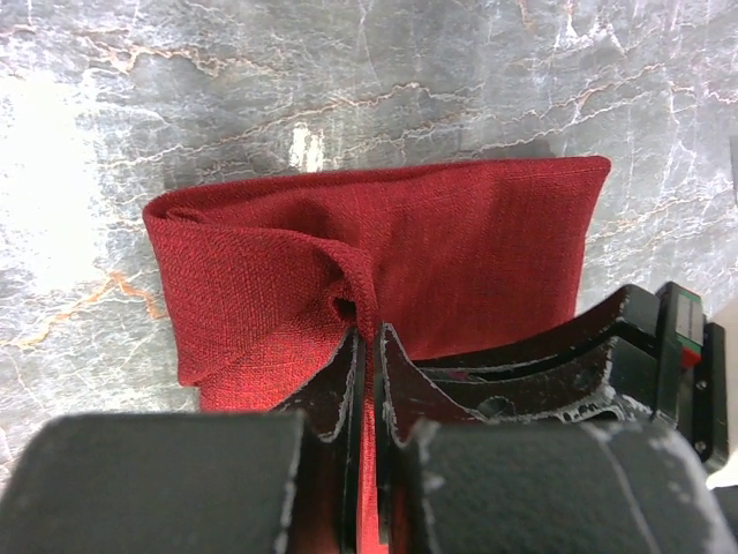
Need depth of the spot at (411, 17) from the camera. Round it. Answer in a sentence. Answer: The depth is 0.15 metres.
What's the depth of the spot at (233, 81) in this frame? Round it. Tell me briefly. Answer: Roughly 0.14 metres from the viewpoint.
Give the depth of the spot at (557, 362) relative to the camera. Round it. Answer in a sentence. Answer: I'd say 0.13 metres.
How far is the spot at (700, 118) from me, looking through this camera? Round it. Tell me briefly. Answer: Maybe 0.21 metres.
What distance is the spot at (694, 32) from the camera at? Round it. Answer in a sentence. Answer: The spot at (694, 32) sits about 0.19 metres away.
Depth reading at the spot at (245, 120)? Round it. Tell me briefly. Answer: Around 0.14 metres.
